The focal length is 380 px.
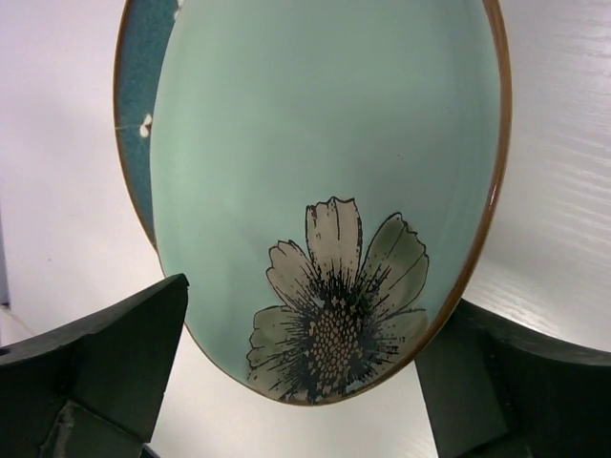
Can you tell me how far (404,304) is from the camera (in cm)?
11.3

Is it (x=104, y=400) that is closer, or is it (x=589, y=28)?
(x=104, y=400)

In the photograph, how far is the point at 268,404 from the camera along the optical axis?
250 millimetres

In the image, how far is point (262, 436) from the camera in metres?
0.26

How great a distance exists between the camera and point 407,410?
19.6cm

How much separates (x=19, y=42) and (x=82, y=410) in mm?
365

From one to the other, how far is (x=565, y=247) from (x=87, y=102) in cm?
31.9

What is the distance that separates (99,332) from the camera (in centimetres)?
8.8

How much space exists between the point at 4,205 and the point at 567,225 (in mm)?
501

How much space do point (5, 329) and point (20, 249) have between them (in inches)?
5.89

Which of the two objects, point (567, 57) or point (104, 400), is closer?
point (104, 400)

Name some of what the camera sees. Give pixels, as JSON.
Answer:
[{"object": "pale green plate", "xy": [315, 143]}, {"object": "glossy teal plate", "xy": [143, 68]}]

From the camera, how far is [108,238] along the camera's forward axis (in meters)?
0.31

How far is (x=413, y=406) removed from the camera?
0.636 ft

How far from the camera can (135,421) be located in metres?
0.10

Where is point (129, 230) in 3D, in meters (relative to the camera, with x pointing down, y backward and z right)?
(-0.001, -0.290, -0.138)

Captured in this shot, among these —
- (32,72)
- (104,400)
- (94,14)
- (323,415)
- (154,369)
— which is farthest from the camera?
(32,72)

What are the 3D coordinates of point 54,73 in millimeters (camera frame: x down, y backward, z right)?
(-126, -299, -202)
